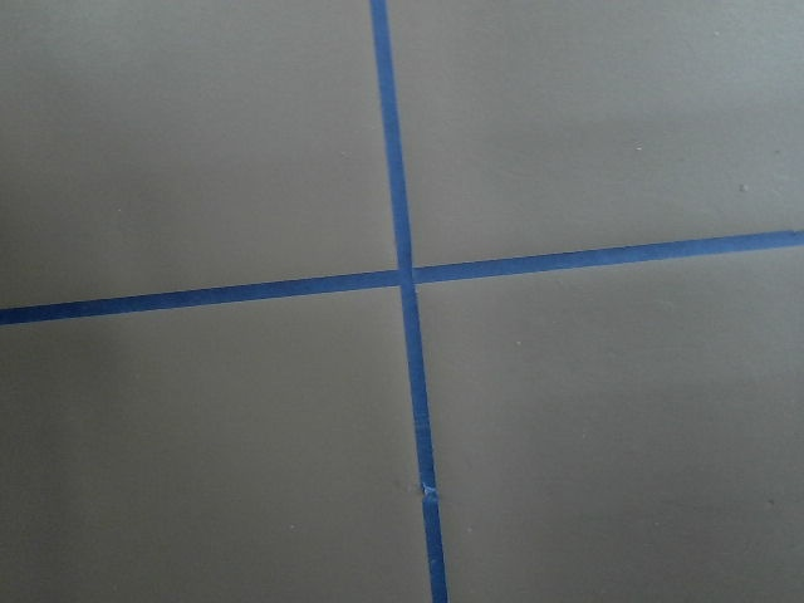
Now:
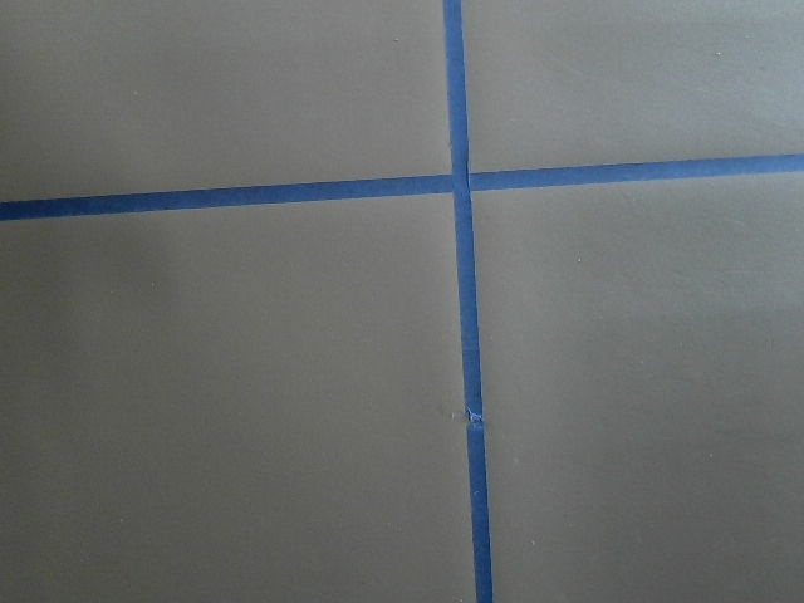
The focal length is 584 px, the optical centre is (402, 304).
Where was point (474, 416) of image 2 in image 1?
[428, 489]
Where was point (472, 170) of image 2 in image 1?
[416, 265]
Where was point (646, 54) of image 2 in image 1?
[570, 154]
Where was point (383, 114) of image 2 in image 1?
[335, 219]
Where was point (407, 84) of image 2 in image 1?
[355, 192]
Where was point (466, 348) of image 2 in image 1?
[418, 427]
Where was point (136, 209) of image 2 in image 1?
[122, 311]
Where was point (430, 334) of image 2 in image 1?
[384, 415]
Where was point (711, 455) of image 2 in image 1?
[656, 523]
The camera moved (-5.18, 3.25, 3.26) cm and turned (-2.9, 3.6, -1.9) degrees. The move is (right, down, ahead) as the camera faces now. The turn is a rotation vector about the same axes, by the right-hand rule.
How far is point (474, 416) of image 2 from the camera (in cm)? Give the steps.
Same point in image 1: (428, 489)
Lens distortion: small
Without the rotation = (428, 489) rotated by (2.9, -3.6, 1.9) degrees = (386, 457)
Shift in x = 386 - 474 = -88 px
Pixels from centre = 386 - 402 = -16 px
Depth = (focal length * move right - pixels from centre * move ahead) / shift = (584 * (-5.18) - (-16) * 3.26) / (-88) = (-3025.12 - (-52.16)) / (-88) = -2972.96 / (-88) = 33.8 cm
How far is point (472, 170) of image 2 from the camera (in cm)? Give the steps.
Same point in image 1: (416, 265)
Lens distortion: small
Without the rotation = (416, 265) rotated by (2.9, -3.6, 1.9) degrees = (381, 235)
Shift in x = 381 - 472 = -91 px
Pixels from centre = 381 - 402 = -21 px
Depth = (focal length * move right - pixels from centre * move ahead) / shift = (584 * (-5.18) - (-21) * 3.26) / (-91) = (-3025.12 - (-68.46)) / (-91) = -2956.66 / (-91) = 32.5 cm
